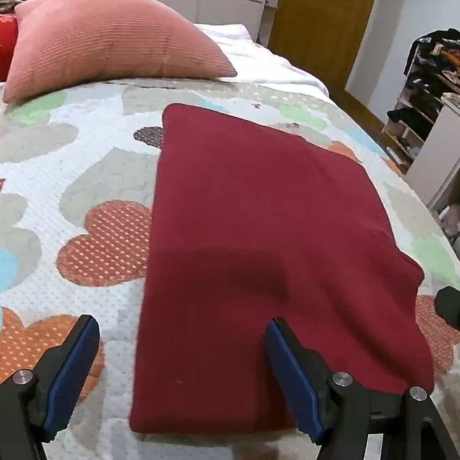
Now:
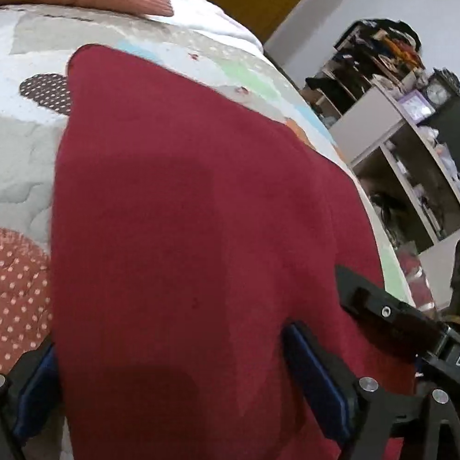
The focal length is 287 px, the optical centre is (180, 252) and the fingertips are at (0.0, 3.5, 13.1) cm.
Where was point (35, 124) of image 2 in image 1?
[146, 154]
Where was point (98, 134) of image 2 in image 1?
[182, 152]
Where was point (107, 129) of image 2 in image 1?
[187, 150]
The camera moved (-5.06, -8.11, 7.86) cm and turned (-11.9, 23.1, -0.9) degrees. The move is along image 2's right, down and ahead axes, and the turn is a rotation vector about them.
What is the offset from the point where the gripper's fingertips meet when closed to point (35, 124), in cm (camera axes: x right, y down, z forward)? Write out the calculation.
Same point in image 1: (146, 154)
Lens distortion: too large to triangulate
Depth by eye ~ 14.7 cm
Right of the camera ~ -8.9 cm
Down from the camera ~ -7.9 cm
From the fingertips = (right, down, depth) - fingertips = (-8.9, -7.9, 14.7) - (0.0, 3.5, 13.1) = (-8.9, -11.4, 1.6) cm
If I closed now, would that point be between the fingertips? no
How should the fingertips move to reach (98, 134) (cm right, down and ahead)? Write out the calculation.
Same point in image 1: (182, 152)
Lens distortion: significant, but it mostly cancels in the depth
With the camera's turn undone = (182, 152) rotated by (11.9, -23.1, 0.9) degrees = (55, 64)
Parallax in y = 64 - 134 = -70 px
Pixels from centre = 64 - 252 = -188 px
Depth = (focal length * move down - pixels from centre * move ahead) / parallax = (287 * (-8.11) - (-188) * 7.86) / (-70) = (-2327.57 - (-1477.68)) / (-70) = -849.89 / (-70) = 12.1 cm
Right of the camera ~ -3.8 cm
Down from the camera ~ -5.5 cm
From the fingertips = (right, down, depth) - fingertips = (-3.8, -5.5, 12.1) - (0.0, 3.5, 13.1) = (-3.8, -9.0, -1.0) cm
If I closed now, would that point be between the fingertips? no
